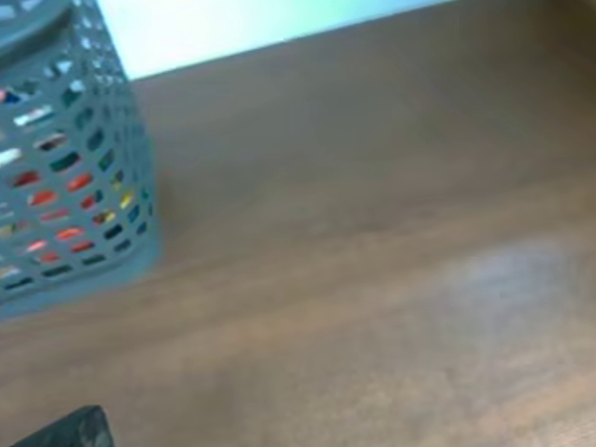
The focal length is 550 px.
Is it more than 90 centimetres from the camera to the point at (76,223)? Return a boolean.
false

